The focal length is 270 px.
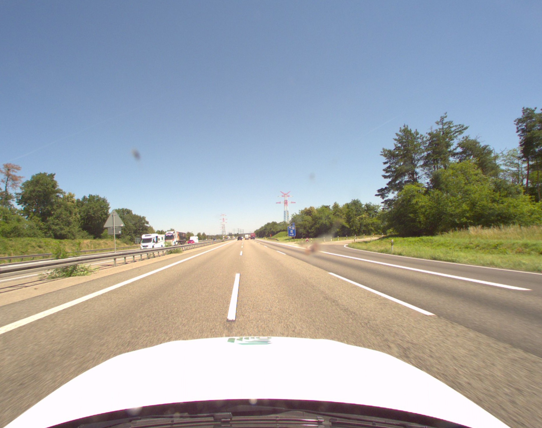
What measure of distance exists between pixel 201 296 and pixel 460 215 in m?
39.9

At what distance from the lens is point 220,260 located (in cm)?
1680

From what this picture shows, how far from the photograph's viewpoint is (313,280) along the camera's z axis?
9289mm

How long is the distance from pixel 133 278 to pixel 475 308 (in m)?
9.95

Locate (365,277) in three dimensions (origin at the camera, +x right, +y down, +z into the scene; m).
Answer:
(3.32, 2.27, 9.99)

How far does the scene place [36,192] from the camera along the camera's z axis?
6125 centimetres

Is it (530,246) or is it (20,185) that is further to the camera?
(20,185)

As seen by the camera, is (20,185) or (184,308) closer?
(184,308)

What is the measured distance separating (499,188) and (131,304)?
40786 millimetres

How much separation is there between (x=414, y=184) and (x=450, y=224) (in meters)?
9.84

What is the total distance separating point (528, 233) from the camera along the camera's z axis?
962 inches

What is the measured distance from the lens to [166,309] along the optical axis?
535 cm

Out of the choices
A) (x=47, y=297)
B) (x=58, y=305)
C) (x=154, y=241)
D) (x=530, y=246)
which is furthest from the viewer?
(x=154, y=241)

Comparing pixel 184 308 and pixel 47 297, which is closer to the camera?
pixel 184 308

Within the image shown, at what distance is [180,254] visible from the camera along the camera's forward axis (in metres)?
22.9

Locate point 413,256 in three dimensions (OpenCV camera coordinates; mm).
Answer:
(9453, 2905, 19073)

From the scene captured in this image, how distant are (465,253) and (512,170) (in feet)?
179

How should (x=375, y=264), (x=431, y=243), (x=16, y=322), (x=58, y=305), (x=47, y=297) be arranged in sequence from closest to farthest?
(x=16, y=322), (x=58, y=305), (x=47, y=297), (x=375, y=264), (x=431, y=243)

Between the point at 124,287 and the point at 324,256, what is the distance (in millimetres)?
14793

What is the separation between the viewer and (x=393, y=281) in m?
8.97

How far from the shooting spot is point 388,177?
48114 mm

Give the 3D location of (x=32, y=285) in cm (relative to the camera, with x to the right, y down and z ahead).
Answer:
(-812, 240, 834)

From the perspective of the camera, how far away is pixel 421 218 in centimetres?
4035
